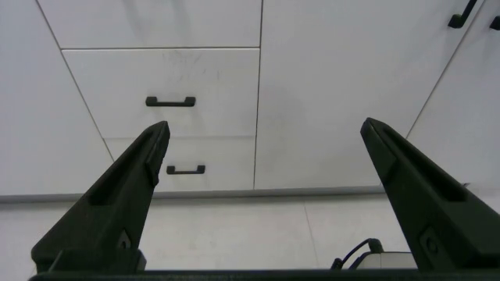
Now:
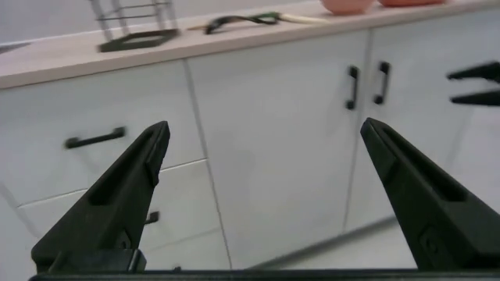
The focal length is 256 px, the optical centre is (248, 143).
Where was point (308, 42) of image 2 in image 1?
out of view
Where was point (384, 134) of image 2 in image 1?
on the gripper
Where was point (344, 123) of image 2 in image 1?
[438, 47]
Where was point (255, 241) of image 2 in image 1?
[286, 164]
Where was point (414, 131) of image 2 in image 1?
out of view
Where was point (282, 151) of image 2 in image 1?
[349, 63]
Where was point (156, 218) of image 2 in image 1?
[193, 104]
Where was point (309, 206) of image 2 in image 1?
[357, 142]
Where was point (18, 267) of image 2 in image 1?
[60, 119]
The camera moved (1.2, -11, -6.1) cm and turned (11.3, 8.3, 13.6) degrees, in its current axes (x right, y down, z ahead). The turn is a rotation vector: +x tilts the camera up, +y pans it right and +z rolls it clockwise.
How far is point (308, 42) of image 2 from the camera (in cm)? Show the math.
Same point in image 1: out of view, so can't triangulate
Estimated depth ≈ 51.0 cm
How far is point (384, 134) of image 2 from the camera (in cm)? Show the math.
Same point in image 1: it moves with the camera, so can't triangulate
Estimated depth ≈ 11.4 cm
